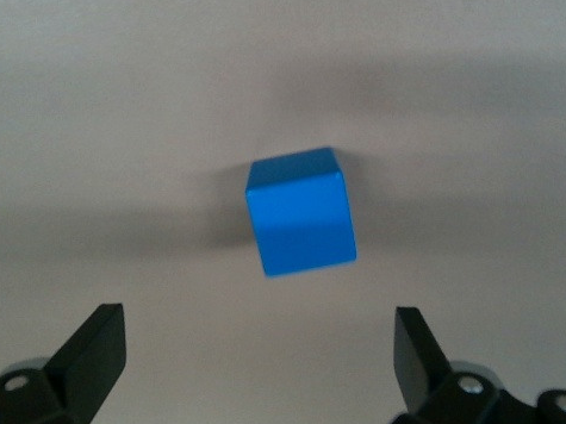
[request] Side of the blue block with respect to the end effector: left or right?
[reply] Right for the blue block.
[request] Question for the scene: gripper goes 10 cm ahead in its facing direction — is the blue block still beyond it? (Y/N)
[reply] N.
